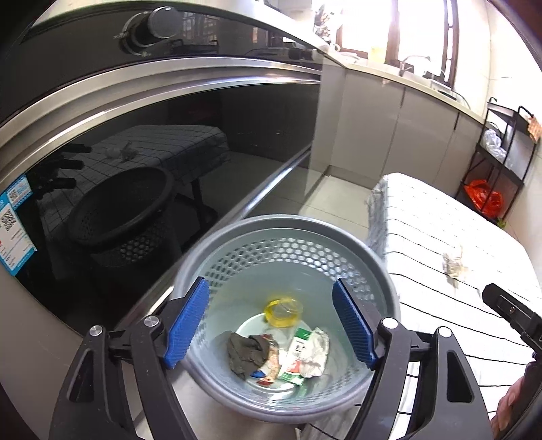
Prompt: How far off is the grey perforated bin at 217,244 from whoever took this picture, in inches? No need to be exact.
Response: 11

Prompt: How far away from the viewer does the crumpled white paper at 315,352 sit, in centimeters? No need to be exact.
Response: 34

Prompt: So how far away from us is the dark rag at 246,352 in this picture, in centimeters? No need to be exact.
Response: 33

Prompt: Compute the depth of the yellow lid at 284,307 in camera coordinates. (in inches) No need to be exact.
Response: 16

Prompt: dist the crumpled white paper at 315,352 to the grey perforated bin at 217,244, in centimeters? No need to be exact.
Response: 28

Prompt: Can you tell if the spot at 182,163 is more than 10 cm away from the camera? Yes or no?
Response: yes

